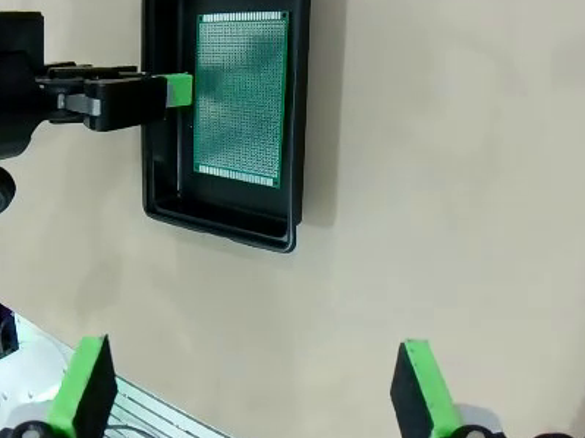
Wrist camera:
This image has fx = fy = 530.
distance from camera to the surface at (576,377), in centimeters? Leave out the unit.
27.5
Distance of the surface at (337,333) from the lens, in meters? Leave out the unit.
0.359
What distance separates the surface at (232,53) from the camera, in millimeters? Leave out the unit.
357
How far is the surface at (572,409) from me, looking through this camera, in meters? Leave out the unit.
0.278
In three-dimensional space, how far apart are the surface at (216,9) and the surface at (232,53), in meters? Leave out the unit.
0.037
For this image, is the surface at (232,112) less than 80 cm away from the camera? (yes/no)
Yes.
